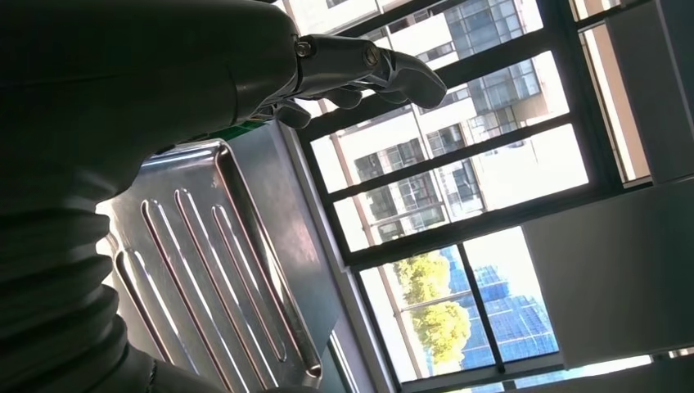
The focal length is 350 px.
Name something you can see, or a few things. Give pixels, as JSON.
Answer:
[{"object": "tray", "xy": [221, 246]}]

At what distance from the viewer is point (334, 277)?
325.7 centimetres
